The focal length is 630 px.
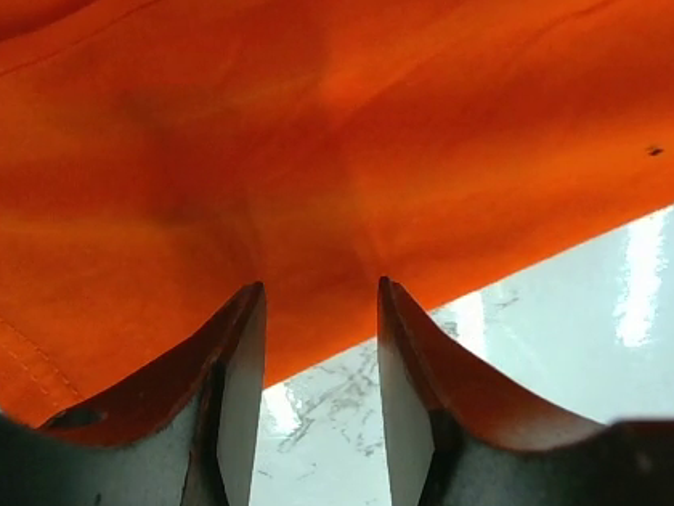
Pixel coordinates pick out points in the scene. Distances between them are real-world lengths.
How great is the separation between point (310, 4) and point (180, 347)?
2.70 inches

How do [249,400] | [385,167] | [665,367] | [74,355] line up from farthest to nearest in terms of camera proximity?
[665,367]
[74,355]
[385,167]
[249,400]

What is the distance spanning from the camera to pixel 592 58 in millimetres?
135

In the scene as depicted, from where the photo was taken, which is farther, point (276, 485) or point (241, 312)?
point (276, 485)

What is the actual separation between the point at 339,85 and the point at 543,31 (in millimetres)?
45

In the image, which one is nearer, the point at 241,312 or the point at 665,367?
the point at 241,312

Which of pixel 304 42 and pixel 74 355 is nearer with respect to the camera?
pixel 304 42

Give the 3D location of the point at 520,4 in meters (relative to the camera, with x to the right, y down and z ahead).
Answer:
(0.037, -0.050, 0.125)

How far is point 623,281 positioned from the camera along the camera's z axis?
181mm

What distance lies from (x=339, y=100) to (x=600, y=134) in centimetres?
6.0

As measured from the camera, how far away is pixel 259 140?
13.5cm

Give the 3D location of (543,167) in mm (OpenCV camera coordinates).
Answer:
(48, -20, 146)

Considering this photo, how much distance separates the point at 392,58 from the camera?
0.422ft

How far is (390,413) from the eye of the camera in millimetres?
123

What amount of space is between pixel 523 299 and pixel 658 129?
58 millimetres

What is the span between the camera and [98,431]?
66mm

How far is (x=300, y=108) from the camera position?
0.434 feet

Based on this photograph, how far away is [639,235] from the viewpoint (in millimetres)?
170

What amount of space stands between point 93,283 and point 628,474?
13.8cm

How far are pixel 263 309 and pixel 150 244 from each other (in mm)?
32

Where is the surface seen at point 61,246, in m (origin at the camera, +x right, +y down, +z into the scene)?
(-0.063, -0.002, 0.142)

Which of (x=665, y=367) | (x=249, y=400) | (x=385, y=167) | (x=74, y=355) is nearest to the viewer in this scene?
(x=249, y=400)

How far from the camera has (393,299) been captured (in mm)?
132
